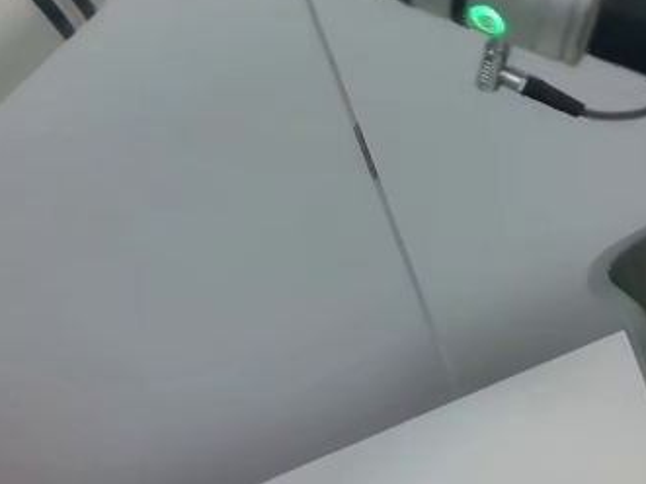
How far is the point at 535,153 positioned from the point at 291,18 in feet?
0.708

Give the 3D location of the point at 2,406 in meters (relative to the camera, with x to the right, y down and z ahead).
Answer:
(-0.249, 0.128, 0.925)

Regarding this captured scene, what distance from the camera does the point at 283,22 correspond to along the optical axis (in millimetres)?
859

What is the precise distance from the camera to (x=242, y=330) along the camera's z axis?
3.038 ft

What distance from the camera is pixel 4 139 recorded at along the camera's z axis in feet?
2.828

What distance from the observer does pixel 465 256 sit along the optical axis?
93.2cm

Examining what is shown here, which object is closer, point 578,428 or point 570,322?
point 578,428

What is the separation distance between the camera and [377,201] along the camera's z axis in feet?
2.982

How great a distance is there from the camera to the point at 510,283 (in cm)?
94.3

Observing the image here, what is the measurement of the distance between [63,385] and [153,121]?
22.1 cm

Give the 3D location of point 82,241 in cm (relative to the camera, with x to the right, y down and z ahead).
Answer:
(-18.2, -0.1, 89.1)

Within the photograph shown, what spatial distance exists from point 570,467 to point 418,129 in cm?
28.0

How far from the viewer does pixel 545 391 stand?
0.848m

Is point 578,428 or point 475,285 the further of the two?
point 475,285

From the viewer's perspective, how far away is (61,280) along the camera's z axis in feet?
2.948

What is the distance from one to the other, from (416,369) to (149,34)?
0.339 metres

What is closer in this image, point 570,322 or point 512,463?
point 512,463

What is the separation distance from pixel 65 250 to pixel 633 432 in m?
0.426

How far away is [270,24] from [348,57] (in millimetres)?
64

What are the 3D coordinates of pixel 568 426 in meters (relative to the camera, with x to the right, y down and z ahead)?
(0.162, 0.121, 0.796)

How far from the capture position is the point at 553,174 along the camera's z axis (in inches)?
36.17
